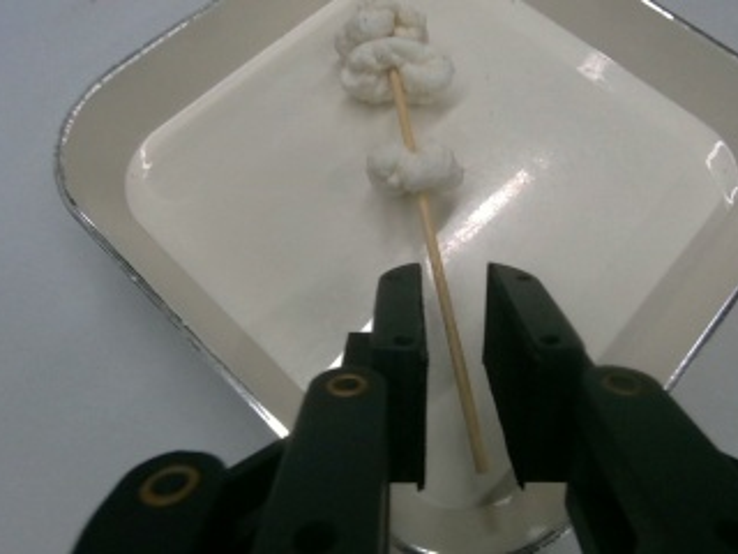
point [547, 130]-point [736, 358] closer to camera: point [736, 358]
depth at the thin wooden skewer at pixel [437, 266] (cm): 11.5
measured depth of the white square tray at pixel [95, 114] (cm): 13.1
point [356, 402] vs point [653, 243] nearer: point [356, 402]
camera range to point [238, 405] (cm): 12.0
measured depth of point [434, 222] (cm): 13.3
3D distance between the white square tray at pixel [95, 114] and the thin wooden skewer at pixel [437, 266] (cm): 9.5
viewer distance to point [550, 275] (cm): 12.6
